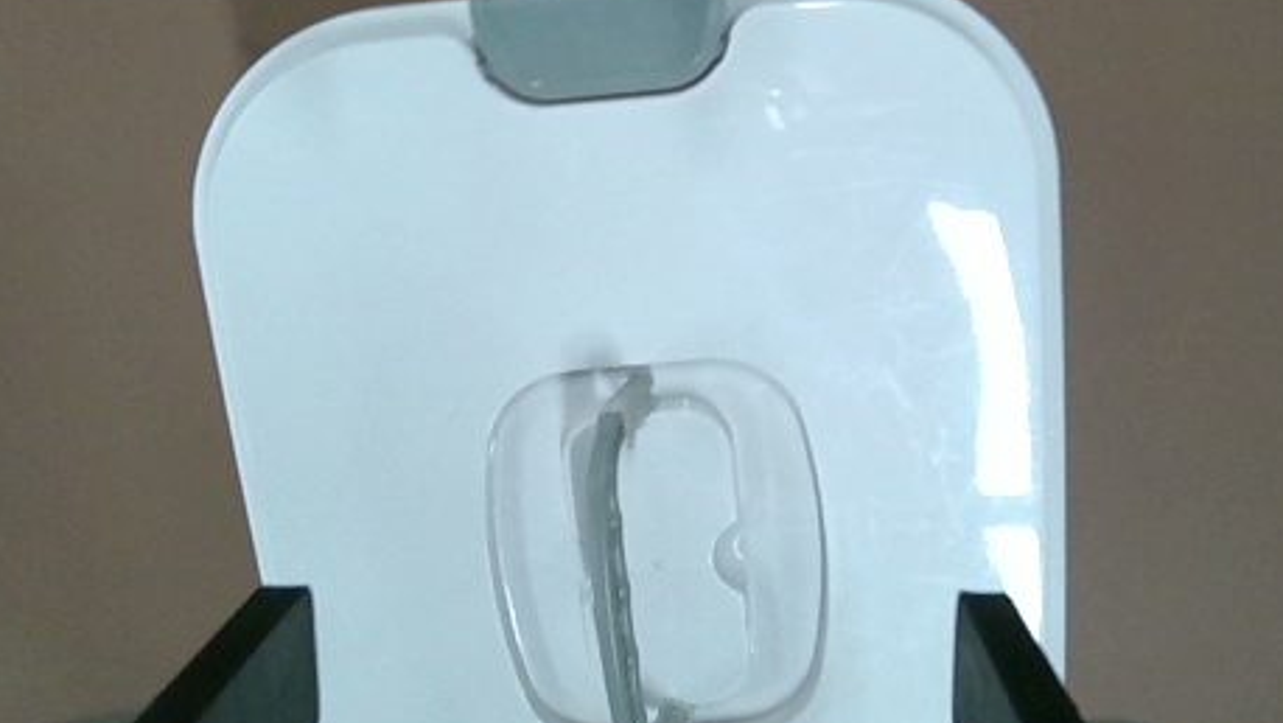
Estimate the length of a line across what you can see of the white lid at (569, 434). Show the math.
True span ≈ 23.6 cm
Edges: (236, 438), (1059, 429)
Span in the image = sqrt((1059 - 236)^2 + (438 - 429)^2) = 823 px
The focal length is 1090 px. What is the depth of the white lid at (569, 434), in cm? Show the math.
Depth = focal length * true span / span in the image = 1090 * 23.6 / 823 = 31.3 cm
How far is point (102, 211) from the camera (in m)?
0.445
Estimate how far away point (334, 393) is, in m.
0.305
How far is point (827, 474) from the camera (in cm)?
31.2
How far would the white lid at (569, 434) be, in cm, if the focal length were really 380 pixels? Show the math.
Depth = focal length * true span / span in the image = 380 * 23.6 / 823 = 10.9 cm
